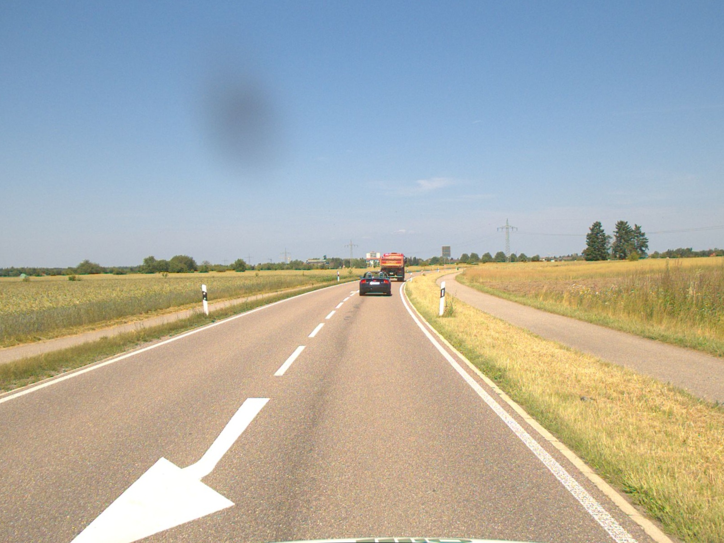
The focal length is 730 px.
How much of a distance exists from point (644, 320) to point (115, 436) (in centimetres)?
1919

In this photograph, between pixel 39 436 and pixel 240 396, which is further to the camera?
pixel 240 396

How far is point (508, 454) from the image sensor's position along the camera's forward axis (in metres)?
6.09

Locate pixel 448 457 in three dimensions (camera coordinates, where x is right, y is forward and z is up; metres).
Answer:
(0.70, 5.89, -1.43)

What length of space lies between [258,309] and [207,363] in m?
15.0

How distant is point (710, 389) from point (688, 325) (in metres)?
9.16

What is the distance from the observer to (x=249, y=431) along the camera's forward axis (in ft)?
22.4

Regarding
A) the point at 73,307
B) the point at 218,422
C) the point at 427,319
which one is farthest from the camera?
the point at 73,307

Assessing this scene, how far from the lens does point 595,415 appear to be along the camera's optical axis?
734 cm

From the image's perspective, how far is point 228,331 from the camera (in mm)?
17540

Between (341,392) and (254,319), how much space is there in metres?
13.0

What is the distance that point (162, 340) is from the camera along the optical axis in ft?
52.9

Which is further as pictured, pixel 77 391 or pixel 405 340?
pixel 405 340

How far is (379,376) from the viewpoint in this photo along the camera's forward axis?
1033cm

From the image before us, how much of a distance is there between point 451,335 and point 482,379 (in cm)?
616

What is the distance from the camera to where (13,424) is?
7.18 m

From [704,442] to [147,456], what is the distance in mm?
4877

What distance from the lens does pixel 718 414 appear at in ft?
27.2

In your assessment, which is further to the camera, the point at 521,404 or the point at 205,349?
the point at 205,349

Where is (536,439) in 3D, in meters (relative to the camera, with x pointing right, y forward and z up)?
(1.59, 6.63, -1.45)

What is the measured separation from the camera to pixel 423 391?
9082 mm

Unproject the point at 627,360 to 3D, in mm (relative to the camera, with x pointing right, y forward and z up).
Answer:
(5287, 14436, -1695)

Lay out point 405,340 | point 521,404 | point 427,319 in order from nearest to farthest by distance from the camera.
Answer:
point 521,404 < point 405,340 < point 427,319
